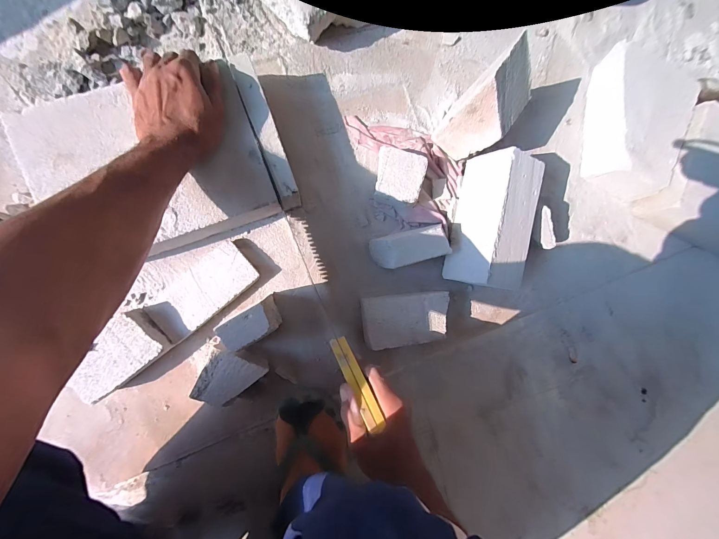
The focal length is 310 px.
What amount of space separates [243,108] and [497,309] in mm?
500

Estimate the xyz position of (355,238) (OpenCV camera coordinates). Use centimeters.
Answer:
(-0.6, -5.0, 48.7)

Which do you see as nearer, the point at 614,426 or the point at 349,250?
the point at 349,250

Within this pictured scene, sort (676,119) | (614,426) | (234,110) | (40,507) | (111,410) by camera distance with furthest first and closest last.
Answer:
(614,426)
(676,119)
(111,410)
(234,110)
(40,507)

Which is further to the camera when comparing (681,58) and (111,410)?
(681,58)

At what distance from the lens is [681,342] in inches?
23.02

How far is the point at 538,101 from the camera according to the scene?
536 millimetres

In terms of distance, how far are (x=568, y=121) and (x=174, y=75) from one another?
2.036 ft

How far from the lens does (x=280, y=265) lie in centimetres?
47.6

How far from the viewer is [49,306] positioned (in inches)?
7.70

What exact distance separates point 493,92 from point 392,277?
28.1 centimetres

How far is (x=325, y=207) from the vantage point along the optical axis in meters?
0.49

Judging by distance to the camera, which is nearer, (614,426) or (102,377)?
(102,377)

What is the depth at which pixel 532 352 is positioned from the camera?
554mm

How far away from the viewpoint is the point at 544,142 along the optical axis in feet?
1.79

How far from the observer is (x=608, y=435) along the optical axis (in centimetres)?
57.4

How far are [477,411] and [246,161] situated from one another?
0.54 meters

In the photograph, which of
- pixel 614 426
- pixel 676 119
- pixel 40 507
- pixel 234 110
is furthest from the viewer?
pixel 614 426

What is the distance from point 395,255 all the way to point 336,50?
13.73 inches

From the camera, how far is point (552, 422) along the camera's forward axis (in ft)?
1.81

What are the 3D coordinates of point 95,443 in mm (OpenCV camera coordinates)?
(-377, 248, 439)

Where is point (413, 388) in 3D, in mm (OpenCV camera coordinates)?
(90, 197, 512)

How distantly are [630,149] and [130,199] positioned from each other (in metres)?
0.68
